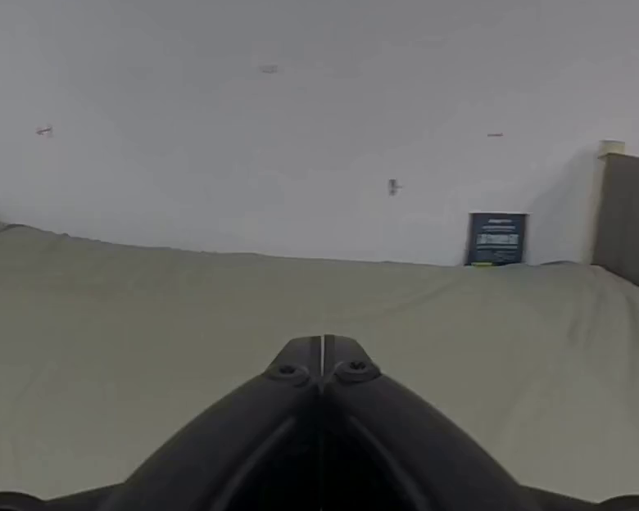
Q1. How far away from the viewer does point (615, 330) sit? (in meters)
A1. about 0.756m

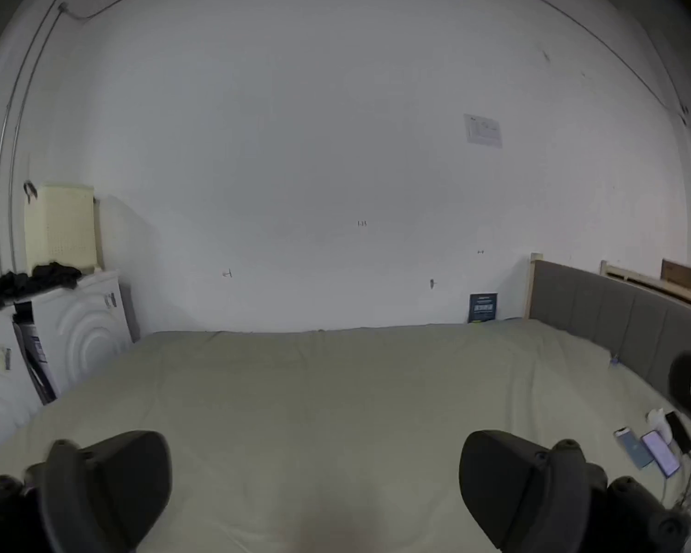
Q2. How far away from the viewer does point (425, 379) sit? (in meters)
A2. about 0.683m

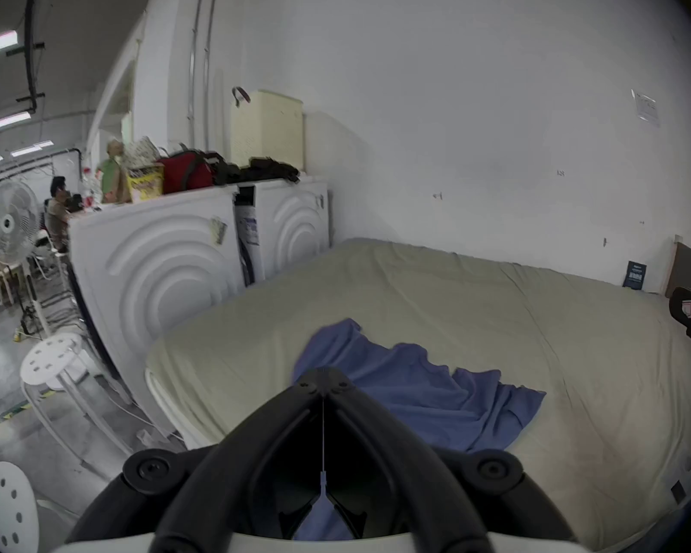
Q3. How far away from the viewer does point (170, 125) sit? (in meters)
A3. about 1.081m

